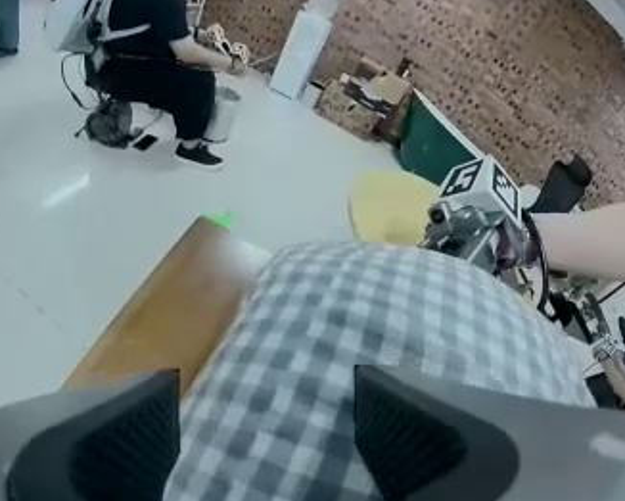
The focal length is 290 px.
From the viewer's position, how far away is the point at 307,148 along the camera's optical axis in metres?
2.077

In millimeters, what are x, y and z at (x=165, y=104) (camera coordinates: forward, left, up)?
(1057, 620, 630)

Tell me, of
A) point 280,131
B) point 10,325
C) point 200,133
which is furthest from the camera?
point 280,131

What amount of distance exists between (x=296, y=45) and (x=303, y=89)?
16.44 inches

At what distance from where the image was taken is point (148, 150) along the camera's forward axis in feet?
4.162

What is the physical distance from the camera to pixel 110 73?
0.852 meters

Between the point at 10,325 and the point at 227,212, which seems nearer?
the point at 10,325

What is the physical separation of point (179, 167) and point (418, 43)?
2.534 meters

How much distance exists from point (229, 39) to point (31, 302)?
9.876 ft

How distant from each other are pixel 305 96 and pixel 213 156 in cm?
153.0

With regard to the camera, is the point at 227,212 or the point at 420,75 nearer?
the point at 227,212

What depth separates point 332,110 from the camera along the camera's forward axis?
2.506 metres

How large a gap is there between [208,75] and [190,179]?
505mm

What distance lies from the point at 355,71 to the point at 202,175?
1.982m

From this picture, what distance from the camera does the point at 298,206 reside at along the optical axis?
163.4 centimetres

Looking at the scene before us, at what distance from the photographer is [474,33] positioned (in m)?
2.210

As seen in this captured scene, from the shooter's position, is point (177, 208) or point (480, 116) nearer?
point (177, 208)

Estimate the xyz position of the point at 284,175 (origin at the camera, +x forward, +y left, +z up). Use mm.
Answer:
(1736, 165, 460)

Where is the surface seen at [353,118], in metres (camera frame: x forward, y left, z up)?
(2.520, -0.399, 1.206)

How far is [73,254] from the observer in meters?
0.827

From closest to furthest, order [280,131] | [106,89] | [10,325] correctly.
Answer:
[10,325] < [106,89] < [280,131]

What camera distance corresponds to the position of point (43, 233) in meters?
0.788

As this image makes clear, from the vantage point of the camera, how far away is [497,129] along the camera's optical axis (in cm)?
273.4
